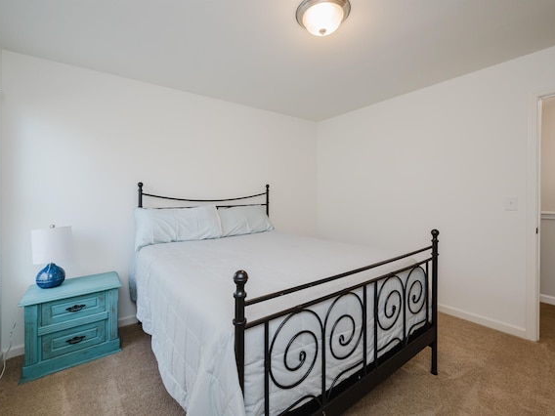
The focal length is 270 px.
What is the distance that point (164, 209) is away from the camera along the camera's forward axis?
2669 millimetres

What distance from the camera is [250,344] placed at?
1.03m

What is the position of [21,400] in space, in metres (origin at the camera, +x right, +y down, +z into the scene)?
(-1.54, 1.16, 1.66)

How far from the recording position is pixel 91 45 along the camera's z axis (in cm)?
210

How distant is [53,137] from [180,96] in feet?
4.02

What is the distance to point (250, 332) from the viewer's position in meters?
1.03

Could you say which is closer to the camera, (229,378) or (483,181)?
(229,378)

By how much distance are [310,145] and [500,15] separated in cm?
267

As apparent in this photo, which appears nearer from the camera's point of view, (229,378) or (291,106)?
(229,378)

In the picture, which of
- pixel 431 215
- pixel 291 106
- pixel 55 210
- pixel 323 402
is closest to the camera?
pixel 323 402

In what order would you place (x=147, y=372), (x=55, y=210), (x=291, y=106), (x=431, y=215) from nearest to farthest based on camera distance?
(x=147, y=372)
(x=55, y=210)
(x=431, y=215)
(x=291, y=106)

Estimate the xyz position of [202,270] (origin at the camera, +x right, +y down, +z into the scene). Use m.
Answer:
(-0.45, 0.38, 1.64)

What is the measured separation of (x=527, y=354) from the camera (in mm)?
2020

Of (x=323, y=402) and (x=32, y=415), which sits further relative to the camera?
(x=32, y=415)

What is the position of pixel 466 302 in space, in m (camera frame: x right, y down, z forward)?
(1.90, 0.95, 2.66)

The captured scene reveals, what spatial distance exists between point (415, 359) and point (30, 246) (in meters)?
3.17

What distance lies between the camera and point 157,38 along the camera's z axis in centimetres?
201

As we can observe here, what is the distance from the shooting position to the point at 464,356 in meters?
2.01

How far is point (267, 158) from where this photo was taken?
3.72 meters

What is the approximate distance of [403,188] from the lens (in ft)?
10.3

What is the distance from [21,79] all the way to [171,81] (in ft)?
3.76

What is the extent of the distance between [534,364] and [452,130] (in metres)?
2.08

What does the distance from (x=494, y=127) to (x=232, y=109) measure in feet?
9.06
